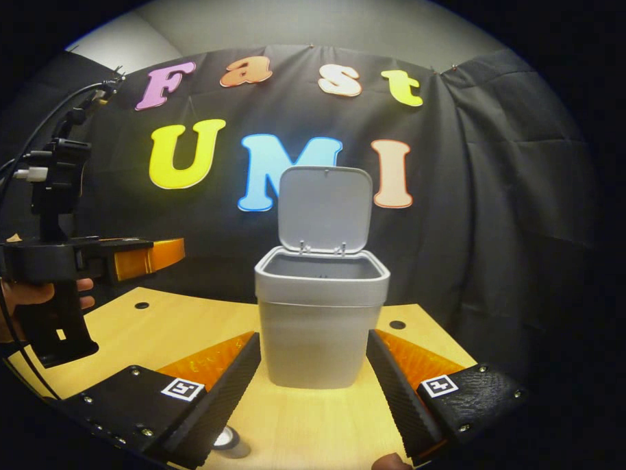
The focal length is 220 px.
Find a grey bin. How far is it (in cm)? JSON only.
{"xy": [327, 196], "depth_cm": 44.1}
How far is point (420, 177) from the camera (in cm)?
74.2
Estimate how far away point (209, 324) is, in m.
0.532
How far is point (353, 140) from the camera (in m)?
0.700
